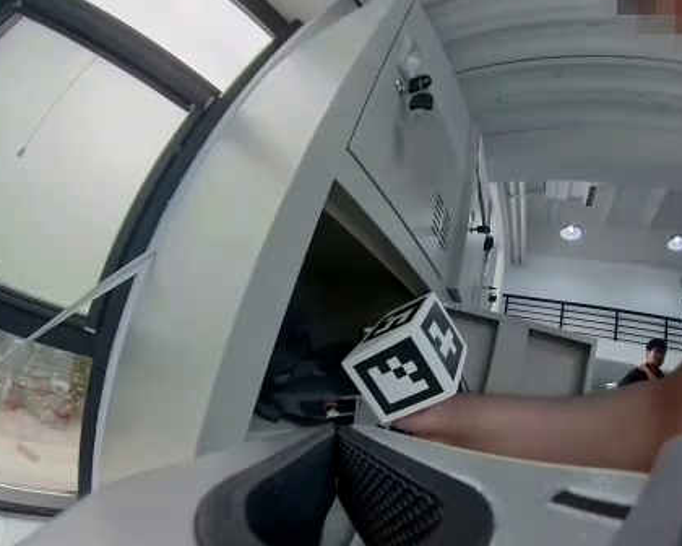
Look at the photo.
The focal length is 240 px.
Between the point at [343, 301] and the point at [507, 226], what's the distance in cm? Around 614.5 centimeters
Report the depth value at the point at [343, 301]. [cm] Around 45.7 centimeters
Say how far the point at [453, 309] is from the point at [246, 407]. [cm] Around 30.5 centimeters
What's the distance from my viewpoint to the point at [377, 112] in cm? Around 21.5 centimeters
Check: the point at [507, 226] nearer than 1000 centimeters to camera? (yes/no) Yes
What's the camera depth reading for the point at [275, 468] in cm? Around 6.0 centimeters
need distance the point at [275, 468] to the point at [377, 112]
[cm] Around 26.8 centimeters
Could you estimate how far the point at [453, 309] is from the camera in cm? Around 33.3 centimeters
